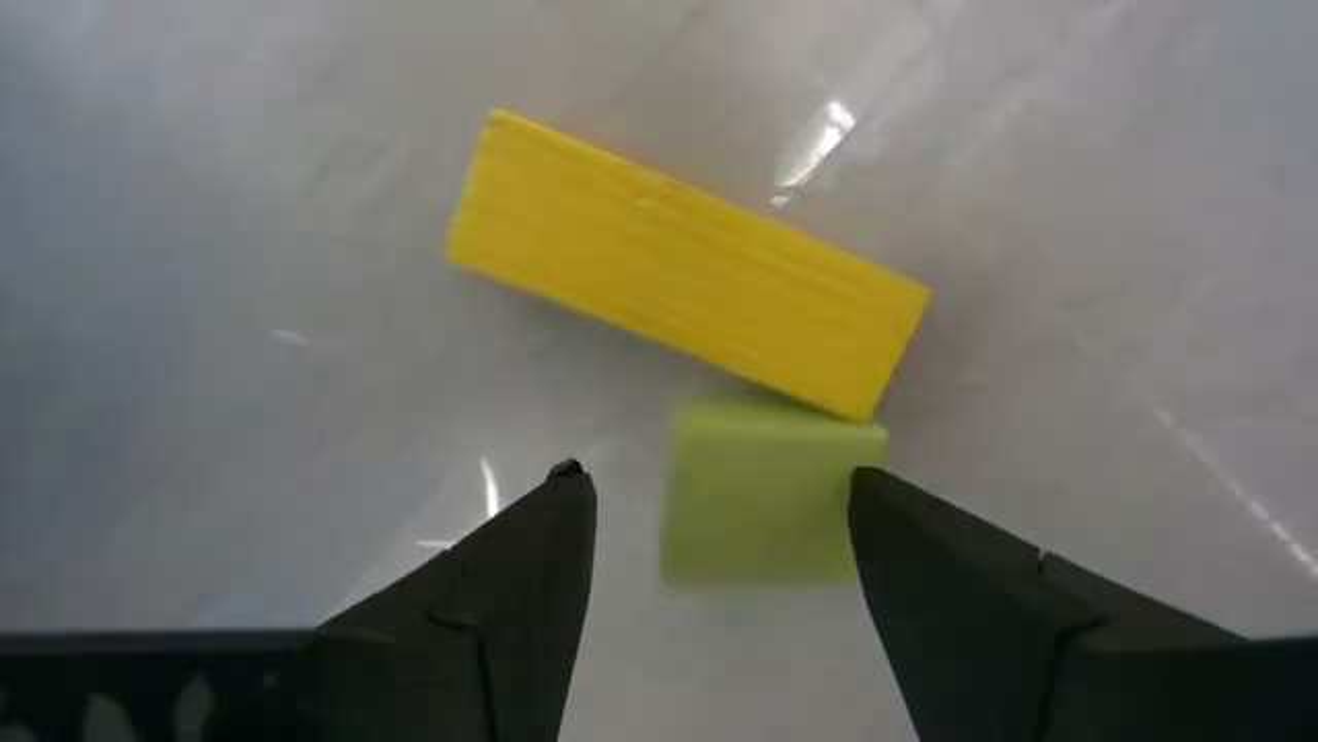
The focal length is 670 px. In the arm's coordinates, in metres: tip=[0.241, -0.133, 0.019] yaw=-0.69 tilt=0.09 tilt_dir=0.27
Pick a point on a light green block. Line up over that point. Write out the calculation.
Light green block: pixel (760, 491)
Where the gripper would land: (726, 493)
Offset right in the picture: about 0.005 m
Offset up in the picture: about 0.002 m
Picture right, in the arm's axes = (cos(yaw), sin(yaw)) = (cos(-0.69), sin(-0.69)) = (0.771, -0.637)
Picture up, in the arm's axes = (-sin(yaw), cos(yaw)) = (0.637, 0.771)
Move = offset right * picture right + offset up * picture up = 0.005 * (0.771, -0.637) + 0.002 * (0.637, 0.771) = (0.005, -0.002) m
New position = tip + move = (0.241, -0.133) + (0.005, -0.002) = (0.246, -0.135) m
Distance to move = sqrt(0.005^2 + (-0.002)^2) = 0.005 m
Lined up before the move (within 0.02 m)? 0.005 < 0.02, so yes
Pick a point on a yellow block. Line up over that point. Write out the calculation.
Yellow block: pixel (680, 260)
Where the gripper would land: (726, 493)
Offset right in the picture: about -0.008 m
Offset up in the picture: about 0.038 m
Picture right, in the arm's axes = (cos(yaw), sin(yaw)) = (cos(-0.69), sin(-0.69)) = (0.771, -0.637)
Picture up, in the arm's axes = (-sin(yaw), cos(yaw)) = (0.637, 0.771)
Move = offset right * picture right + offset up * picture up = -0.008 * (0.771, -0.637) + 0.038 * (0.637, 0.771) = (0.018, 0.034) m
New position = tip + move = (0.241, -0.133) + (0.018, 0.034) = (0.259, -0.099) m
Distance to move = sqrt(0.018^2 + 0.034^2) = 0.038 m
Lined up before the move (within 0.02 m)? 0.038 >= 0.02, so no
